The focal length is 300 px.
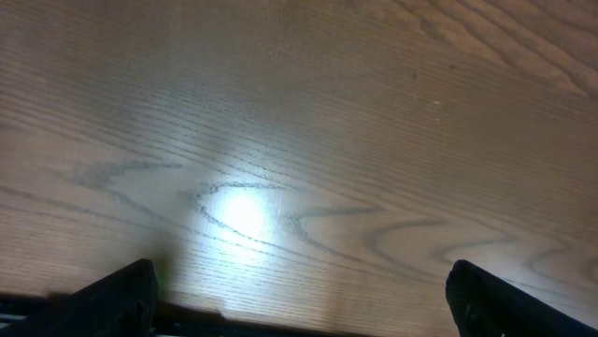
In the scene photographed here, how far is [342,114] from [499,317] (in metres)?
0.245

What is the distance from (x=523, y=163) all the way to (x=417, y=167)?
129mm

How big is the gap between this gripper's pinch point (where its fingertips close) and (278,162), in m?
0.222

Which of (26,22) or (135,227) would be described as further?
(135,227)

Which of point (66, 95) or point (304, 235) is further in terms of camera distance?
point (304, 235)

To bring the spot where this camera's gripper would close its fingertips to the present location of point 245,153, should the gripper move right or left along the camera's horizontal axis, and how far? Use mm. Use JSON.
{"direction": "left", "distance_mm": 55}

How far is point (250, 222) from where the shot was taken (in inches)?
13.25

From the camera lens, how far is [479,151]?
1.090 ft

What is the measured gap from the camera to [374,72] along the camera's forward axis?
0.286 metres

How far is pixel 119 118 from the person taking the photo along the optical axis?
0.278m

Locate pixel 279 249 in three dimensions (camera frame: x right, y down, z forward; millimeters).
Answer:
(-25, 94, 355)

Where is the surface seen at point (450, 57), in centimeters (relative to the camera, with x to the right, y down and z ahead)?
(14.3, -10.7, 28.8)

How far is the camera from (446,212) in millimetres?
360

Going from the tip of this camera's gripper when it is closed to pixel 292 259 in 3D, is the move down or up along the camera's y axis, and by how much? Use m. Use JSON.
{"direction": "down", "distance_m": 0.074}

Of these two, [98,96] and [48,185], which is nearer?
[98,96]

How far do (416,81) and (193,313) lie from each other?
0.373 m

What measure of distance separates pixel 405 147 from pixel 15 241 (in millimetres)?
422

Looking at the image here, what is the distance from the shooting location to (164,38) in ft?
0.842

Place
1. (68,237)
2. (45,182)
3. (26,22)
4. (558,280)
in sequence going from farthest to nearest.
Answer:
(558,280)
(68,237)
(45,182)
(26,22)

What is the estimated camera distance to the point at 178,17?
251 mm

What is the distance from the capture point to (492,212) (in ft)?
1.203

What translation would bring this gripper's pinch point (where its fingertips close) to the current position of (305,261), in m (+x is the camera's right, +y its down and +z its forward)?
(0.006, 0.078, 0.271)

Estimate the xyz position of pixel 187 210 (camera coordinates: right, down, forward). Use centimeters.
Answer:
(-12.1, 4.4, 32.2)

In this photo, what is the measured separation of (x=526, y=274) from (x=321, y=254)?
295 mm

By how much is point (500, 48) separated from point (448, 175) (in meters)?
0.136

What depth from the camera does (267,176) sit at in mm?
317

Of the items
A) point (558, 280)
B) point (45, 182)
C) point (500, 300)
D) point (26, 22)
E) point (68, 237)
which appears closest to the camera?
point (500, 300)
